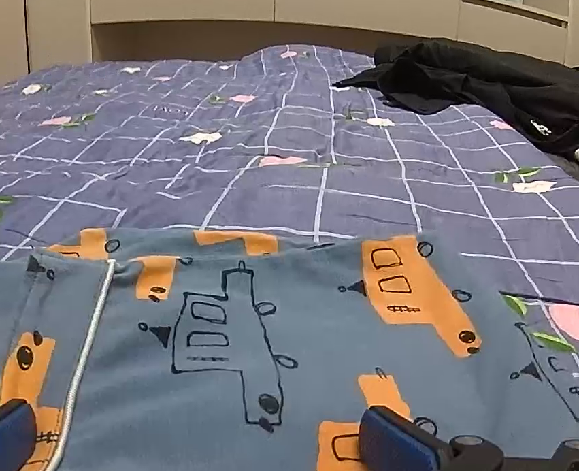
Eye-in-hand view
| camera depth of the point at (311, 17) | 1.718 m. |
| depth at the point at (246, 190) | 0.361 m. |
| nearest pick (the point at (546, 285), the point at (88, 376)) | The point at (88, 376). |
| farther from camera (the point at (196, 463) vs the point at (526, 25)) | The point at (526, 25). |
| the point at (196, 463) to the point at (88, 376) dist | 0.051 m. |
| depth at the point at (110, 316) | 0.184 m. |
